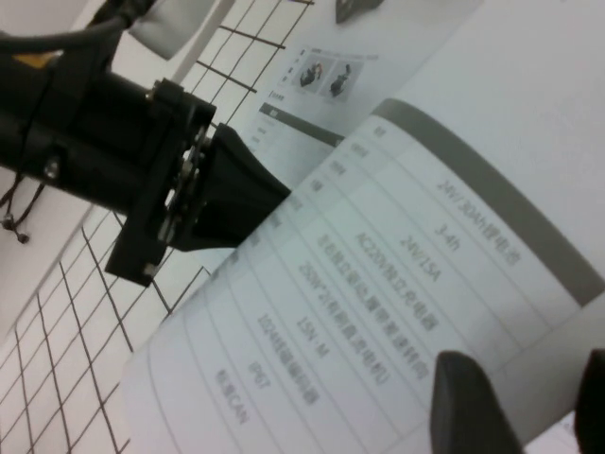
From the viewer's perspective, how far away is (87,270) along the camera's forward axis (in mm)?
576

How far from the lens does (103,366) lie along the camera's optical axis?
1.501 feet

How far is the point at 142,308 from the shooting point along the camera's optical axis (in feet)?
1.498

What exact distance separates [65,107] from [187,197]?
0.066m

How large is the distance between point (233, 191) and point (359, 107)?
0.097 meters

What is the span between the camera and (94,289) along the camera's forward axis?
0.540m

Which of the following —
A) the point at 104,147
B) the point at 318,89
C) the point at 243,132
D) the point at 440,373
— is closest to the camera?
the point at 440,373

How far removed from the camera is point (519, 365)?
0.121 metres

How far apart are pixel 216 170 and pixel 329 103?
0.110 m

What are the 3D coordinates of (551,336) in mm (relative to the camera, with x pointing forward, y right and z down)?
(119, 52, 20)

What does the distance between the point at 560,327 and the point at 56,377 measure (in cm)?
48.5

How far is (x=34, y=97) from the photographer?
9.93 inches

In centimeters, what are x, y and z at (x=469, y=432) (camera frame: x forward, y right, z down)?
(8.6, 2.5, 2.9)

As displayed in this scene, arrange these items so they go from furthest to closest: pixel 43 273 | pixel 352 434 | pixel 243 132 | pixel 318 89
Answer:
pixel 43 273
pixel 243 132
pixel 318 89
pixel 352 434

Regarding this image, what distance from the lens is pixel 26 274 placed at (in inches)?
27.54

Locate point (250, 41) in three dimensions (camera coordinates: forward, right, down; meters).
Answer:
(0.550, -0.049, -0.189)

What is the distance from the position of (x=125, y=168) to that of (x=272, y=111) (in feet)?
0.629

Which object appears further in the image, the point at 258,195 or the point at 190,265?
the point at 190,265

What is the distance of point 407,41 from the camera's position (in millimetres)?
325

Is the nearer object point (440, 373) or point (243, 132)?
point (440, 373)

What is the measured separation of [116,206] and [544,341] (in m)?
0.203

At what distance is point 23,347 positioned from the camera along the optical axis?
60.2cm

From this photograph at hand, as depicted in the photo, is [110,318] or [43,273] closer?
[110,318]
